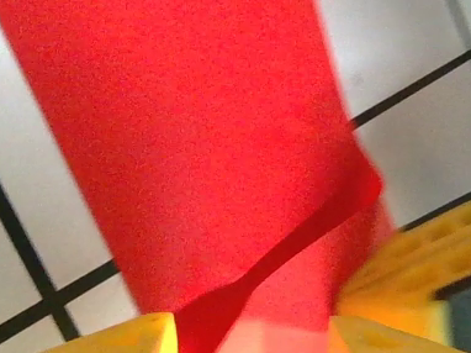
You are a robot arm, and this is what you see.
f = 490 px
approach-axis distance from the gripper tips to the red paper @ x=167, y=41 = 0.073 m.
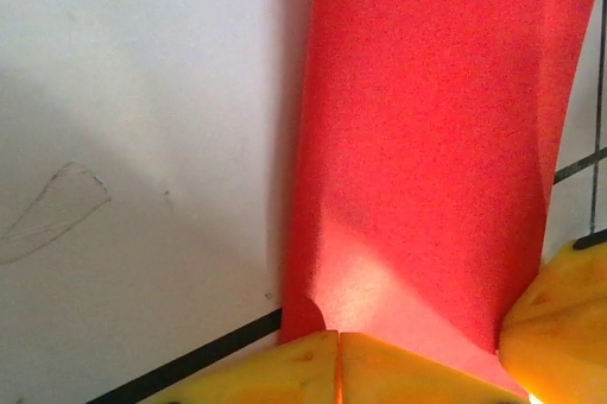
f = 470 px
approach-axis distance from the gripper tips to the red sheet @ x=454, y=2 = 0.036 m.
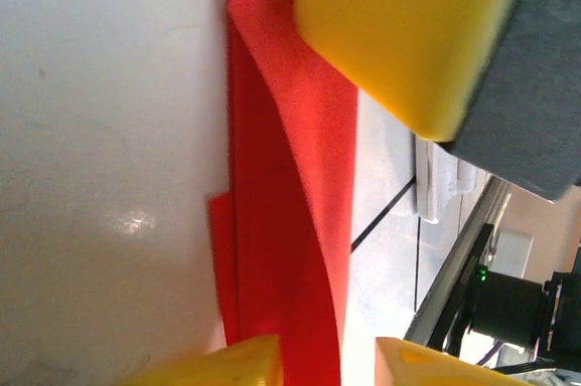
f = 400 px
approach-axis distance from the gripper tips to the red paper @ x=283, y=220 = 0.012 m.
